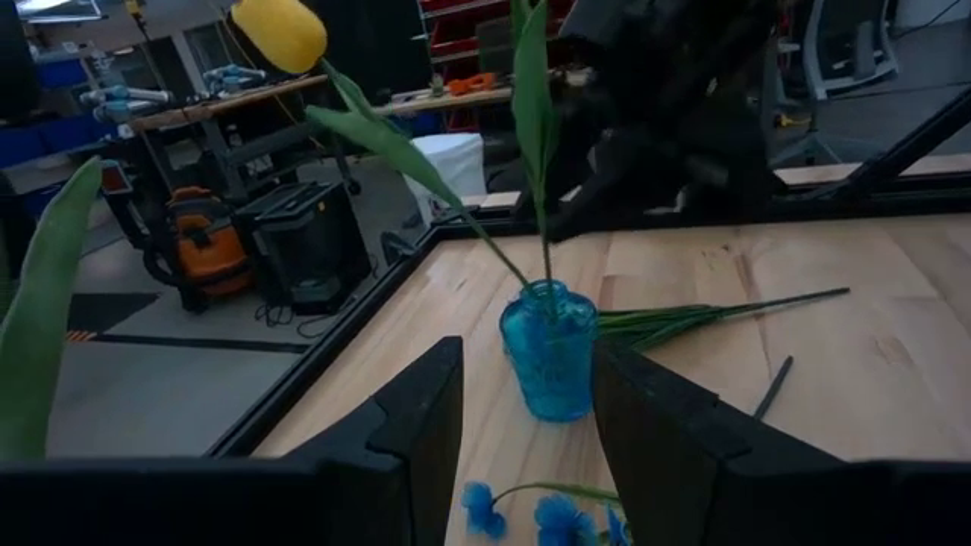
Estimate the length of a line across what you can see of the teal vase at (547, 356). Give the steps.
Physical span ~ 10.4 cm
Opposite edges: (547, 281), (547, 420)
Span in pixels = 420 - 281 = 139 px
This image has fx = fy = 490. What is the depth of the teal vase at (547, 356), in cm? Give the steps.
Depth = focal length * physical span / span in pixels = 490 * 10.4 / 139 = 36.7 cm
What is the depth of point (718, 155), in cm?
24.6
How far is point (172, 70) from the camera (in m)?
4.054
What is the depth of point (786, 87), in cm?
245.1
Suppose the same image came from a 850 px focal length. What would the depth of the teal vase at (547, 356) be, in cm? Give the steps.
Depth = focal length * physical span / span in pixels = 850 * 10.4 / 139 = 63.6 cm
